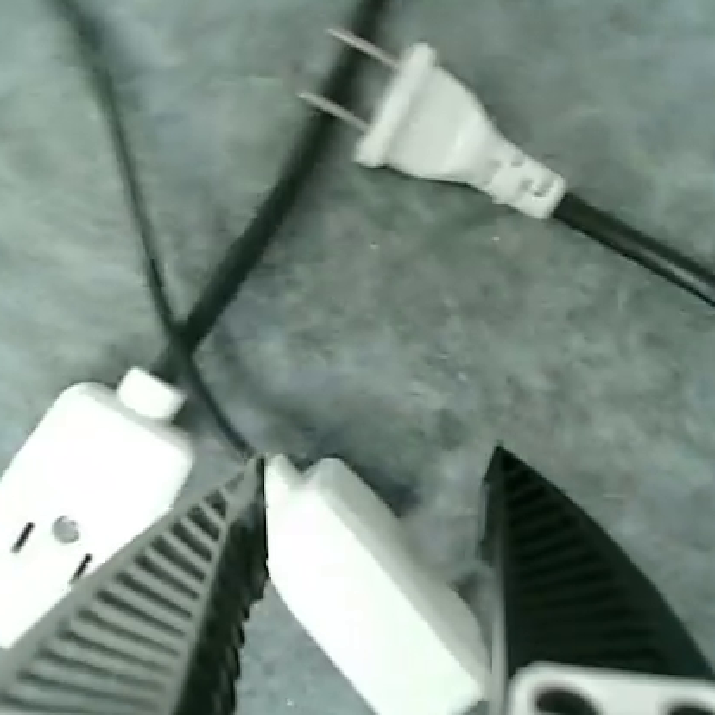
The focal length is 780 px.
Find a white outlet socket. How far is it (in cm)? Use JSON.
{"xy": [372, 591], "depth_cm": 14.1}
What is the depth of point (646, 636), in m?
0.086
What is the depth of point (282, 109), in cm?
14.9
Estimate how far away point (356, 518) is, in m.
0.142
